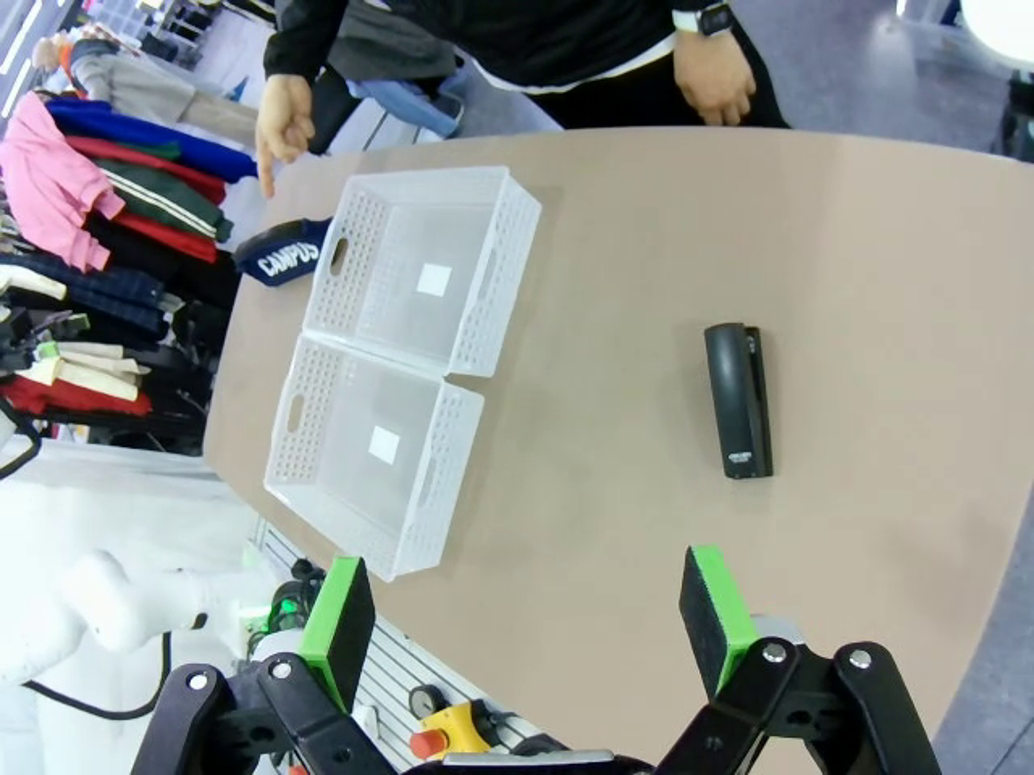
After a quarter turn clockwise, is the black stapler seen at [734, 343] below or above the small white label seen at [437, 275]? Below
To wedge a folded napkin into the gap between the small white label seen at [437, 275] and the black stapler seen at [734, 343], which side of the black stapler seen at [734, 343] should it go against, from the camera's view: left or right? Left
